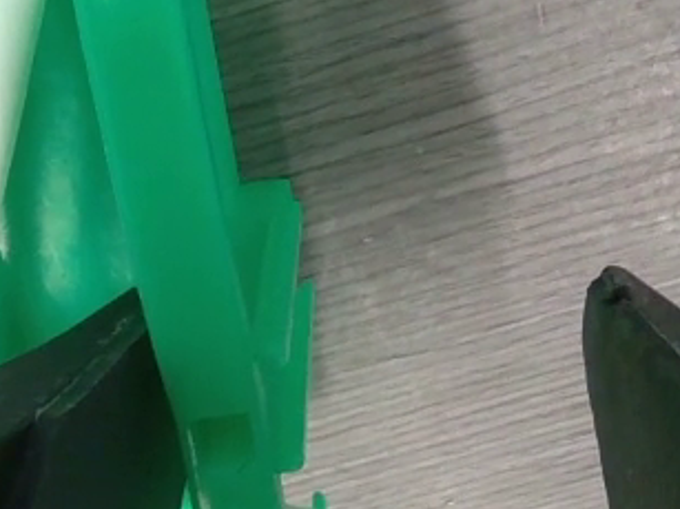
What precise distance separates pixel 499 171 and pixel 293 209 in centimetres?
4.0

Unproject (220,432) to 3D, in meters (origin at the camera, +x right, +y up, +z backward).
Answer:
(-0.014, -0.021, -0.118)

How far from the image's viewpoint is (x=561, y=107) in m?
0.175

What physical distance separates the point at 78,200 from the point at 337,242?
0.048m

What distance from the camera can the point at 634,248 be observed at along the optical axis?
0.186 meters

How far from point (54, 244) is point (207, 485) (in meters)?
0.074

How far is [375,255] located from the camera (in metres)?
0.188

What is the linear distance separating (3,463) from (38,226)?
10.1 cm

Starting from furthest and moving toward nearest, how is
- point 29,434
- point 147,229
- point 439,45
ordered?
point 439,45 > point 147,229 > point 29,434

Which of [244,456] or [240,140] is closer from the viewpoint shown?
[244,456]

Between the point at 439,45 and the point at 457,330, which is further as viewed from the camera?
the point at 457,330

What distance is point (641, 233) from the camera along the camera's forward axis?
0.185 m

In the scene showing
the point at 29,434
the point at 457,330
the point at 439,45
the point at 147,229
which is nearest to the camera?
the point at 29,434

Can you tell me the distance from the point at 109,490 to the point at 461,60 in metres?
0.101

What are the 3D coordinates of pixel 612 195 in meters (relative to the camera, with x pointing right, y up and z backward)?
(0.053, 0.011, -0.182)

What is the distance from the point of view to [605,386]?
0.444 feet

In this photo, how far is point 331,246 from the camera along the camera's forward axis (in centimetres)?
18.7

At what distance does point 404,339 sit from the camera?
195 mm

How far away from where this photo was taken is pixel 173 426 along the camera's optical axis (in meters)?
0.127

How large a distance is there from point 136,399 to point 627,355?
0.196 ft

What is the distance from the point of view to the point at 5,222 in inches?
6.91

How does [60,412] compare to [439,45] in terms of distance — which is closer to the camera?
[60,412]

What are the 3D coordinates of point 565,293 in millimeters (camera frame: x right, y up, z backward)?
(45, -8, -190)
